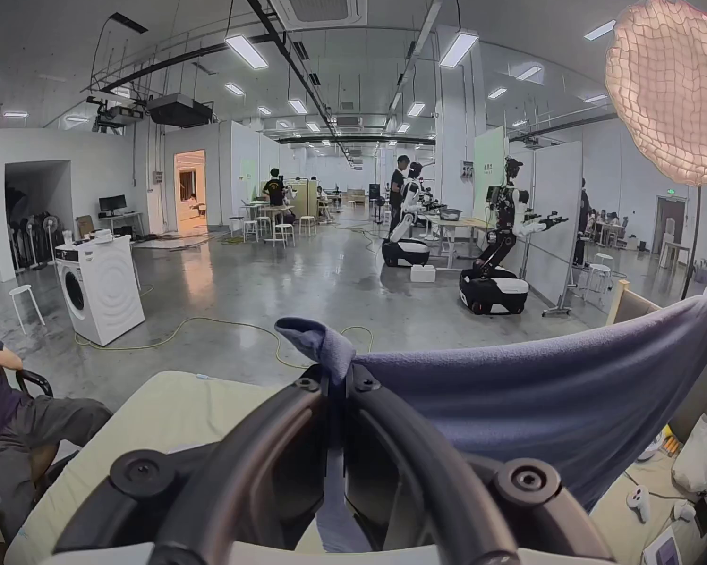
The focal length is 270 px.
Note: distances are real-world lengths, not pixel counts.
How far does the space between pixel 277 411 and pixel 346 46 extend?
23.007 ft

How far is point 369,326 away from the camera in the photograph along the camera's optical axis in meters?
2.308

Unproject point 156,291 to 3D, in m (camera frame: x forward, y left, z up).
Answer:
(2.757, 2.455, -0.173)

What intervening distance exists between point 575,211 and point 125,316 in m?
4.271

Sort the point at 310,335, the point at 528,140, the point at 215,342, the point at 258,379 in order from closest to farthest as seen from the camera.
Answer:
the point at 310,335 < the point at 258,379 < the point at 215,342 < the point at 528,140

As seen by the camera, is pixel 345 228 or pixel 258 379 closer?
pixel 258 379

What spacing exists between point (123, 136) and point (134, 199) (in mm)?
1710

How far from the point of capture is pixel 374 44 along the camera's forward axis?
4.394 m

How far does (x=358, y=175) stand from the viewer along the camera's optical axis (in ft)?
21.608

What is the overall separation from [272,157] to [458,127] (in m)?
4.684

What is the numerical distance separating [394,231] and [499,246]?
69.67 inches

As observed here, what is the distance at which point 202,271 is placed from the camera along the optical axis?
3.539 metres

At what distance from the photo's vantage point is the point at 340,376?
10.2cm

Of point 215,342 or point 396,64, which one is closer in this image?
point 215,342

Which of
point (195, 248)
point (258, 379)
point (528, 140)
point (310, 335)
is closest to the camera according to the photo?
point (310, 335)

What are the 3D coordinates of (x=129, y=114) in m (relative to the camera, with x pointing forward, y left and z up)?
(3.918, 5.289, 3.826)

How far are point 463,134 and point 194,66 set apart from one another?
638.0 centimetres

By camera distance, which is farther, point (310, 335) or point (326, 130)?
point (326, 130)

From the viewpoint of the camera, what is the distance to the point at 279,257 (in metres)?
4.301

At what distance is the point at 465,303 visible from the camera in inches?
104.89

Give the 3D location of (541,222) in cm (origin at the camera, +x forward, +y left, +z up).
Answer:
(208.1, -177.5, 51.4)

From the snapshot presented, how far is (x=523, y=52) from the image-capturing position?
3.744m

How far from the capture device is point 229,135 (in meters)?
5.389
